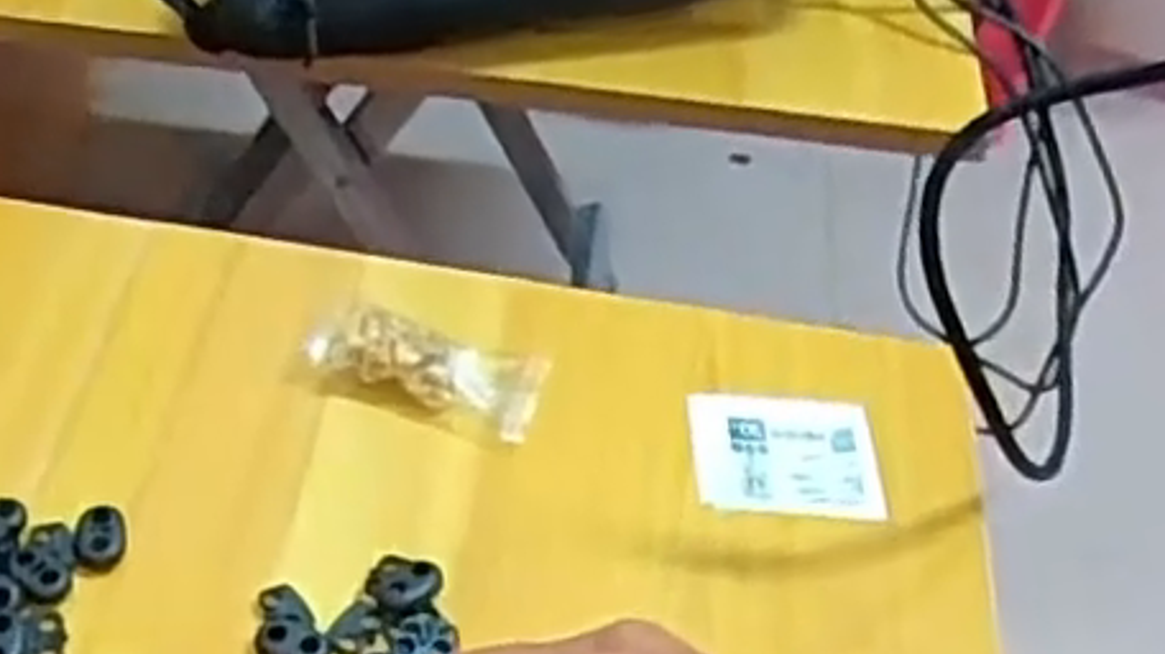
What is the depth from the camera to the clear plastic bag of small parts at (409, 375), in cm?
51.3
